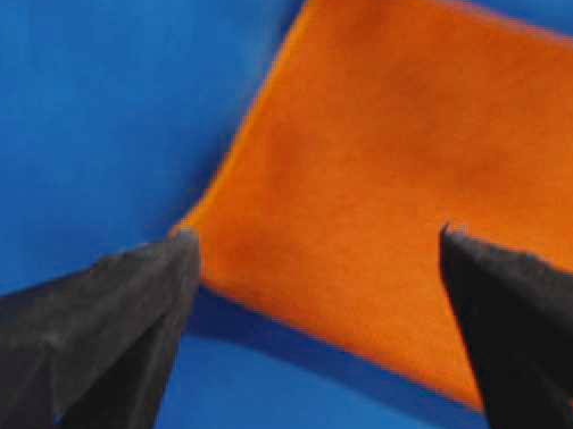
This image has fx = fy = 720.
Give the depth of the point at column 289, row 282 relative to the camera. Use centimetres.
It's 24.1 cm away.
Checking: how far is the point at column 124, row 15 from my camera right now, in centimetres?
Estimated at 29.7 cm.
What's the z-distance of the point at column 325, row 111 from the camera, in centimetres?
Estimated at 27.1 cm.
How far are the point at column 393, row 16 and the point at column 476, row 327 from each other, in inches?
Around 7.2 in.
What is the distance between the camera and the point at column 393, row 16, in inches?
11.4 in, roughly.
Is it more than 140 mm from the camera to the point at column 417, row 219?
Yes.
